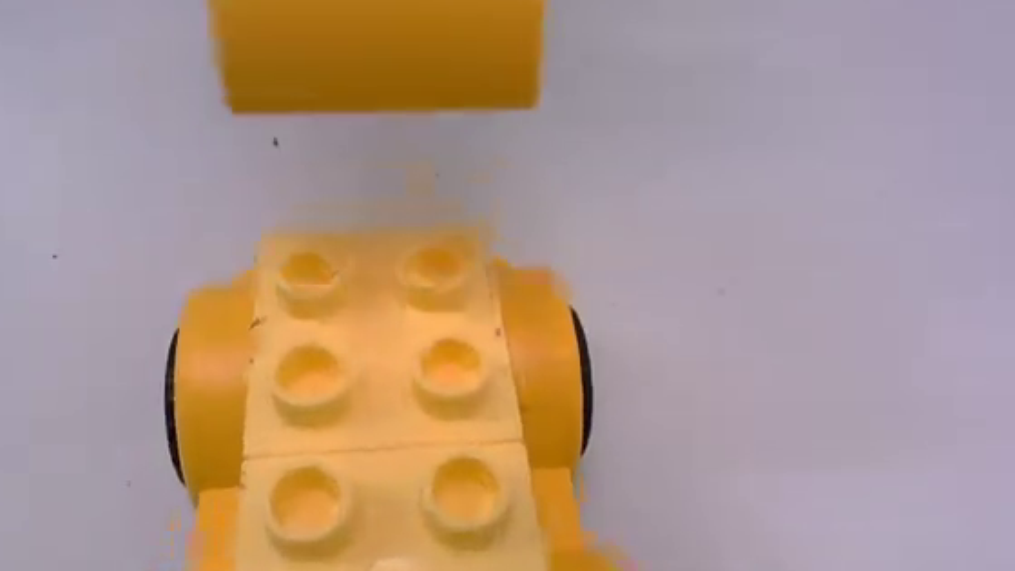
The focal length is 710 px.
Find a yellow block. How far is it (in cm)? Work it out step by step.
Location: (348, 17)
Endpoints: (212, 17), (541, 17)
Size in the image = 541 - 212 = 329 px
Actual size ~ 3.3 cm
Distance from the camera = focal length * actual size / size in the image = 710 * 3.3 / 329 = 7.1 cm
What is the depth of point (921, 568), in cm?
11.4
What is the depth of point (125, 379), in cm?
13.3
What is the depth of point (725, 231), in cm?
16.1
